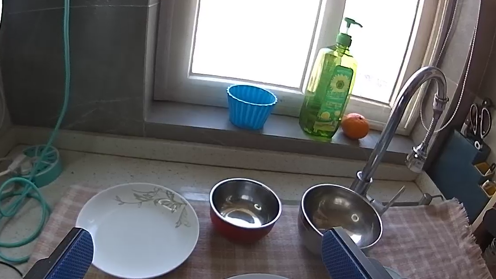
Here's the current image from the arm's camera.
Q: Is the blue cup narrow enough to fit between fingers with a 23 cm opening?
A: Yep
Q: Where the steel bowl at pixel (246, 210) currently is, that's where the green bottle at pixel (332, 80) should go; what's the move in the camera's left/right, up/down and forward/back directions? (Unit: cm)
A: 19.8 cm to the left, 24.6 cm down, 8.2 cm back
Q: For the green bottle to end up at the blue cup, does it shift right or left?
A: Left
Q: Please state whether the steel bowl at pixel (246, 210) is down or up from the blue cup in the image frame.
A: Down
